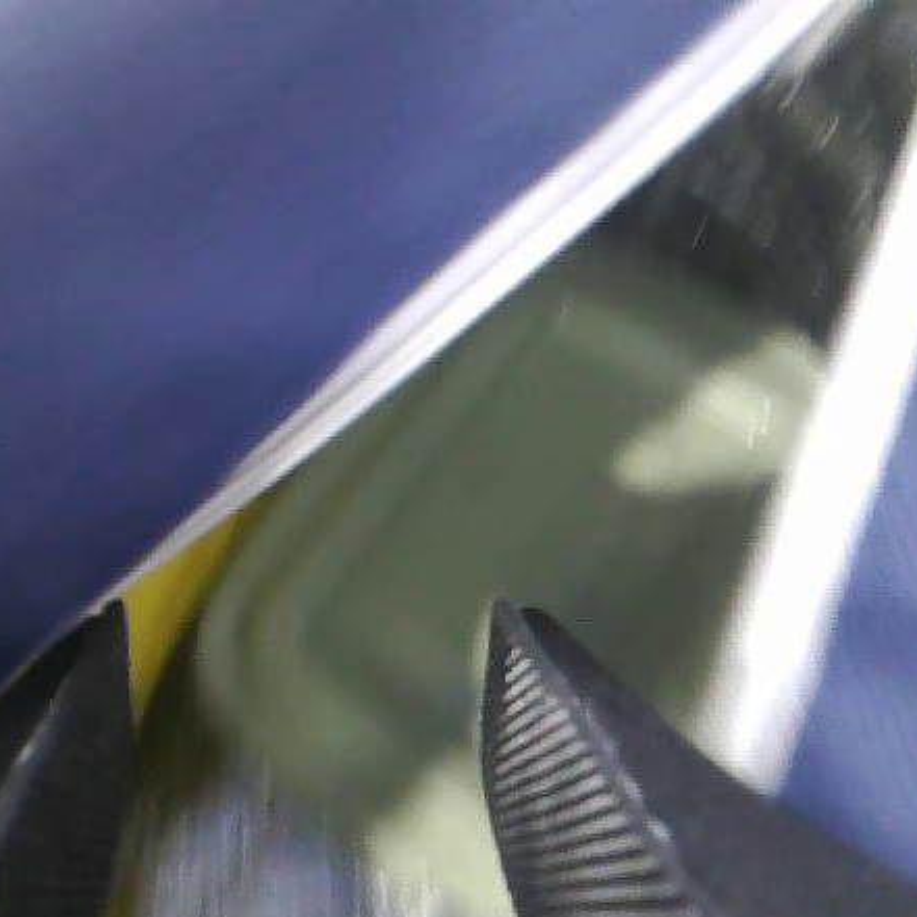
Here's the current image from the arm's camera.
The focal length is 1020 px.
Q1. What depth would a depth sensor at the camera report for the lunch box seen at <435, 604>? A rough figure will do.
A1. 25 centimeters

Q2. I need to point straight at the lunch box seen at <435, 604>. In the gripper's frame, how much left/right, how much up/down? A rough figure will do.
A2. Right: 3 centimeters; down: 6 centimeters

